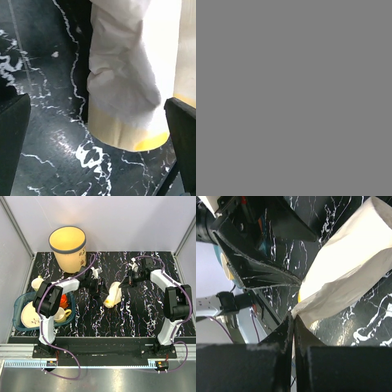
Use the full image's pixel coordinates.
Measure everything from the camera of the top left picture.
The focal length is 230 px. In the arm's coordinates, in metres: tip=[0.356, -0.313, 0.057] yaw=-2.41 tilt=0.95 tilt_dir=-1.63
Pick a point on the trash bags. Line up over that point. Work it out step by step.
Trash bags: at (130, 47)
Spot straight below the gripper: (60, 86)
Offset right in the picture ≈ 0.015 m
Offset up in the picture ≈ 0.036 m
Picture right, in the arm's axes = (cos(yaw), sin(yaw)) = (cos(-2.41), sin(-2.41)) = (-0.744, -0.668)
Picture up, in the arm's axes = (-sin(yaw), cos(yaw)) = (0.668, -0.744)
Move = offset right · picture right + offset up · picture up = 0.015 · (-0.744, -0.668) + 0.036 · (0.668, -0.744) = (0.013, -0.037) m
Target = tip + move = (0.356, -0.313) + (0.013, -0.037) = (0.369, -0.350) m
Length of the move = √(0.013² + (-0.037)²) = 0.039 m
Already lined up (within 0.02 m)? 0.039 ≥ 0.02, so no
